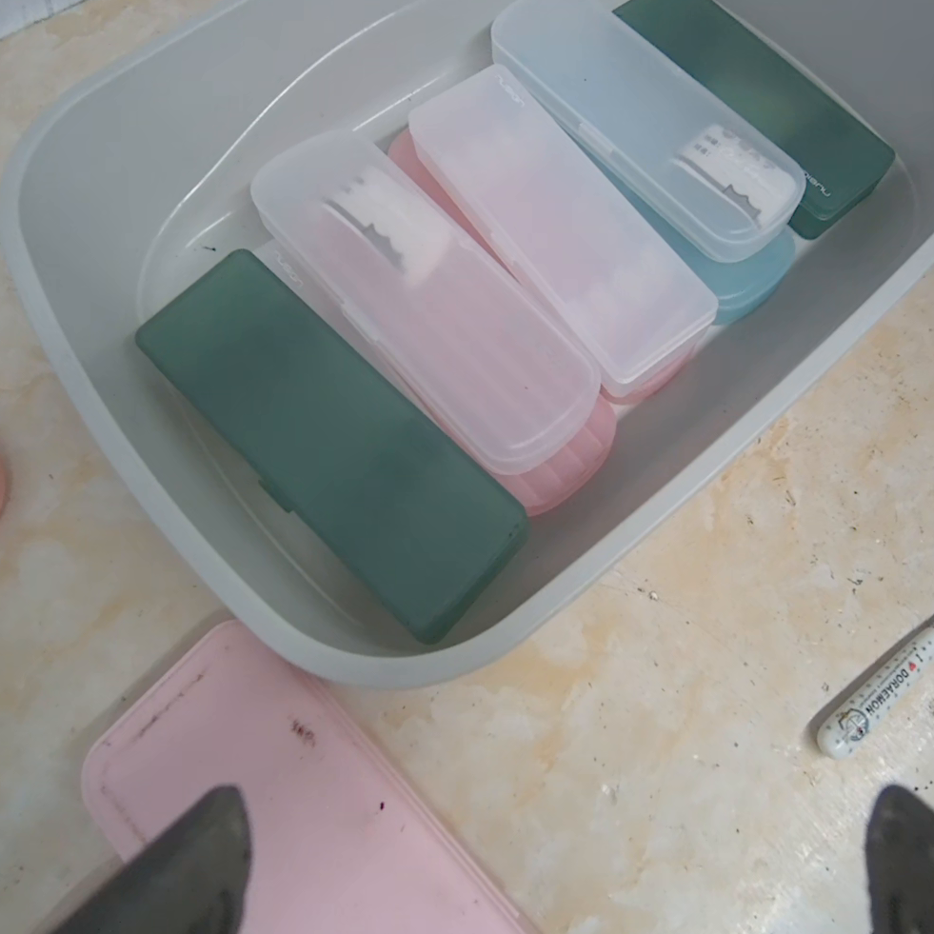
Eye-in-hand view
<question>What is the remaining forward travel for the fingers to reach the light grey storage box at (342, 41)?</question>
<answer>14.2 in</answer>
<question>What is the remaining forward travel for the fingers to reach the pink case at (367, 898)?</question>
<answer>3.3 in</answer>
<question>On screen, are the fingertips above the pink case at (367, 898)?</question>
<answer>yes</answer>
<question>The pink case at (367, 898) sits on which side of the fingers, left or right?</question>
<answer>left</answer>
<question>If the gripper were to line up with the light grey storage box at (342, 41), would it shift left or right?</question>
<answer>left</answer>
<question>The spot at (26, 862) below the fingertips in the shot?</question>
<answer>yes</answer>
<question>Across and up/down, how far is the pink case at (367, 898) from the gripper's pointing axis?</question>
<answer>left 2.6 in / down 6.8 in</answer>
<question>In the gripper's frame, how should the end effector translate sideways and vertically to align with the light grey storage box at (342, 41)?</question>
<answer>left 4.3 in / up 4.4 in</answer>
